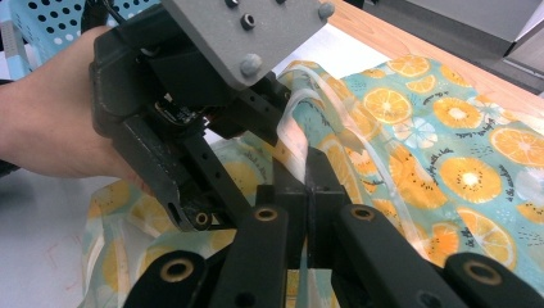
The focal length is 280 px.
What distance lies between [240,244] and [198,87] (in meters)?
0.068

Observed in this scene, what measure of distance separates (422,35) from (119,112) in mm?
1782

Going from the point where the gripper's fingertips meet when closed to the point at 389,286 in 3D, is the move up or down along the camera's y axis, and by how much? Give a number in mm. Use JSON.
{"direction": "down", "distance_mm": 17}

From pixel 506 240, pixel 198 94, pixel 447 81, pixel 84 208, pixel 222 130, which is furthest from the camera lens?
pixel 447 81

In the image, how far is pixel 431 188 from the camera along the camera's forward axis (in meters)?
0.233

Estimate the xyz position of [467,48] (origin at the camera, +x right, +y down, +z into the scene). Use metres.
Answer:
(1.010, -0.544, 1.423)

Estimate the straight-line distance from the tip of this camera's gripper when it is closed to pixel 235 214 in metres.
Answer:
0.036

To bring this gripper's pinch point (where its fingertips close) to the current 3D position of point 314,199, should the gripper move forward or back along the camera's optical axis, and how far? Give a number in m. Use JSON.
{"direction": "back", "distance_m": 0.032}

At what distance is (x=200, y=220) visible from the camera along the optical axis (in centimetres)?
12.2

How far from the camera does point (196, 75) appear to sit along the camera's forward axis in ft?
0.337

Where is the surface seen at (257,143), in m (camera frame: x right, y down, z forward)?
(-0.012, -0.009, 0.244)

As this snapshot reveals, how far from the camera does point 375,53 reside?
368mm

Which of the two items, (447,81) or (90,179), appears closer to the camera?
(90,179)

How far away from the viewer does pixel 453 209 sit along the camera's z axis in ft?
0.738

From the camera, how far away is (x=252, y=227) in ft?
0.219

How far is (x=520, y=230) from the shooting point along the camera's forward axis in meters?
0.213

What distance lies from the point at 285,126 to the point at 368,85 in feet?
0.769

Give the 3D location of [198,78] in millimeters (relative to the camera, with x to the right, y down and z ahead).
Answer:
(-27, -28, 104)

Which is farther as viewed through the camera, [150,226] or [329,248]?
[150,226]

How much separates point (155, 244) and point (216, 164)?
134mm

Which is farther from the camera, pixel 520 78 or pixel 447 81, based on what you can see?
pixel 520 78

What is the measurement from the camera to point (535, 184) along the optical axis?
0.753 ft

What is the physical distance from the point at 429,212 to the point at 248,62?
0.209 meters

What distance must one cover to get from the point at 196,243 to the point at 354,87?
0.768 ft

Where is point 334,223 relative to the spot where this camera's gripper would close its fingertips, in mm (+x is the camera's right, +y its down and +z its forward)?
(8, 13, -36)

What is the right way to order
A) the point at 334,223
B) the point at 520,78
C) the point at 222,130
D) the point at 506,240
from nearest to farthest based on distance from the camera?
the point at 334,223 < the point at 222,130 < the point at 506,240 < the point at 520,78

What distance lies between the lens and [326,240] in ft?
0.265
